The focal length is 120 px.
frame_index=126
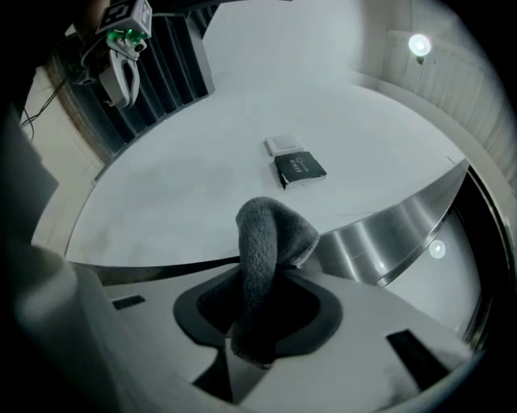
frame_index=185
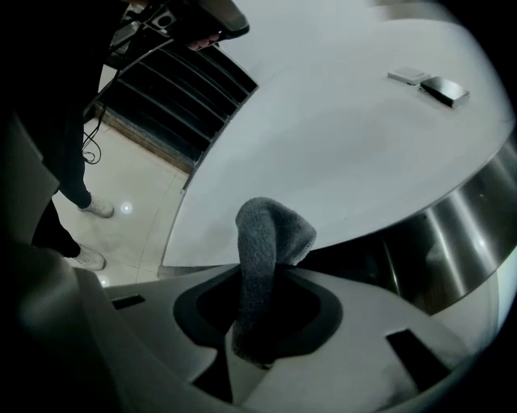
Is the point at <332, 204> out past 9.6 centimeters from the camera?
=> Yes.
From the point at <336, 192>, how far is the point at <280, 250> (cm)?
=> Straight line: 13.1 centimeters.
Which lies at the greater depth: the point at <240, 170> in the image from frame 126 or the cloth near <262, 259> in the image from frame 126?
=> The point at <240, 170> in the image from frame 126 is further away.
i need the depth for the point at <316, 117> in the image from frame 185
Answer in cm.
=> 25.4 centimeters from the camera.
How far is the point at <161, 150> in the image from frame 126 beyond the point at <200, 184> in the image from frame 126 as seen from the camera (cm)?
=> 17.9 centimeters.
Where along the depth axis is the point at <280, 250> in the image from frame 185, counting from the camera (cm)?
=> About 10.3 centimeters.
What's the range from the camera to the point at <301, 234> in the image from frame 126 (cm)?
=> 10.5 centimeters or so.
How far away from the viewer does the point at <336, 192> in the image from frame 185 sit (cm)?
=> Close to 16.6 centimeters.
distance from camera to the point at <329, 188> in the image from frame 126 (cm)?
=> Approximately 21.3 centimeters.
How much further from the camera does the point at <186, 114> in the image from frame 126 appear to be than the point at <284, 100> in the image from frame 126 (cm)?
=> It's 24.8 centimeters farther away.
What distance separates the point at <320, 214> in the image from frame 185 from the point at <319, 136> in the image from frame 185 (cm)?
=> Best guess: 17.4 centimeters.
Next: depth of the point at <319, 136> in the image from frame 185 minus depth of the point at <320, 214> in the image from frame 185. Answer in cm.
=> Roughly 5.6 centimeters farther from the camera.
